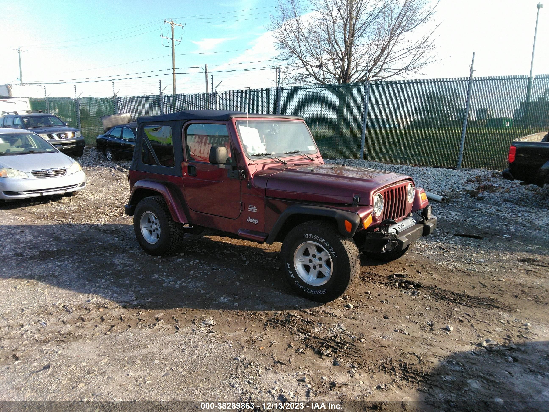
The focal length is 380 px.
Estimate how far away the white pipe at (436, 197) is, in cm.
626.6
